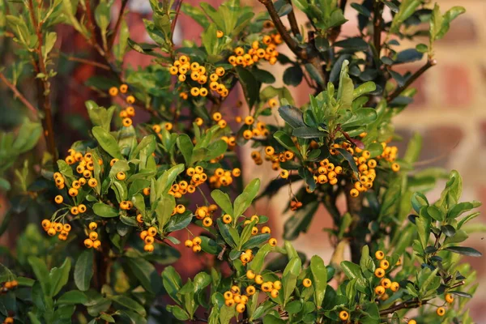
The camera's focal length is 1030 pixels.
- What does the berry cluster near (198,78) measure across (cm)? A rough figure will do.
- 3 cm.
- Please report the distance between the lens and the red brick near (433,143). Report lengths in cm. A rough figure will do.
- 143 cm.
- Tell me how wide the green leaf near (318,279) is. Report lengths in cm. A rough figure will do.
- 1 cm.
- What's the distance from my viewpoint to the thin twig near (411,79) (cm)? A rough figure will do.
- 97 cm.
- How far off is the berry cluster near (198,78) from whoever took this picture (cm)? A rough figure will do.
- 91 cm.
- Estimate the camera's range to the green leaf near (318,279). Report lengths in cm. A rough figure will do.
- 87 cm.
